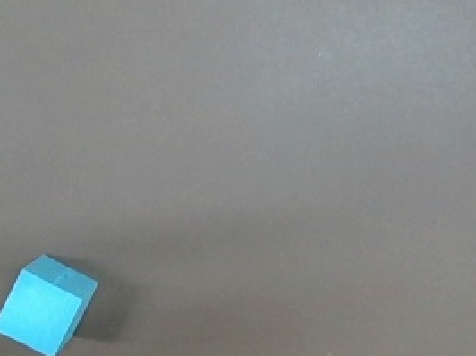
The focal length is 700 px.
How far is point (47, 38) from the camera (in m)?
0.63
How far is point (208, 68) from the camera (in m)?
0.63
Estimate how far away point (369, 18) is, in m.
0.63
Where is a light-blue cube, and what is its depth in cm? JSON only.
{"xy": [49, 301], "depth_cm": 59.5}
